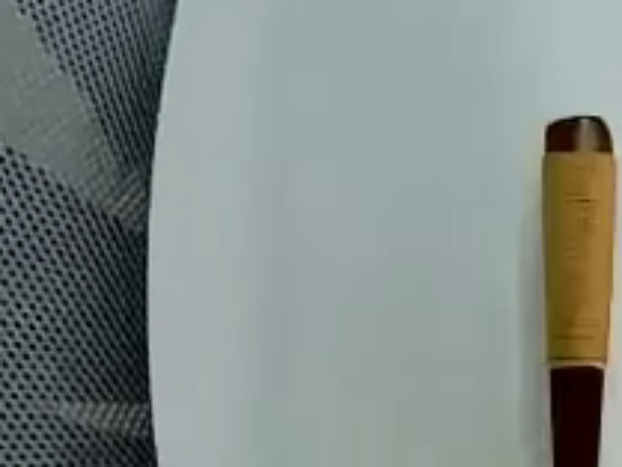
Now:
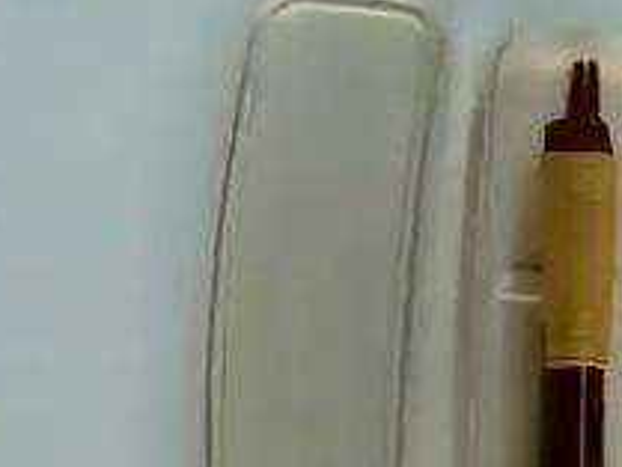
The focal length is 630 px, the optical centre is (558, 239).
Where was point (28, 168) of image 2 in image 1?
[440, 188]
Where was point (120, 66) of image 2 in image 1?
[527, 81]
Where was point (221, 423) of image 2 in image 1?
out of view
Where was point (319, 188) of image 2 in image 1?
out of view
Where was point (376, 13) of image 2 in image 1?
out of view
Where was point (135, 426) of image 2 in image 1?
out of view
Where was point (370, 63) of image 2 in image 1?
out of view
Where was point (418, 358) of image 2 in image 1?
out of view
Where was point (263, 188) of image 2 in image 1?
out of view
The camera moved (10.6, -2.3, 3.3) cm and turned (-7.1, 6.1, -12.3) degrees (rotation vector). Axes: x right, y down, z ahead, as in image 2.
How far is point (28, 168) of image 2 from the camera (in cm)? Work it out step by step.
Match in image 1: (440, 188)
Lens distortion: too large to triangulate
Estimated depth: about 13.1 cm
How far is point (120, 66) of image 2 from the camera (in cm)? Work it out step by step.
Match in image 1: (527, 81)
Lens distortion: too large to triangulate
Estimated depth: about 13.9 cm
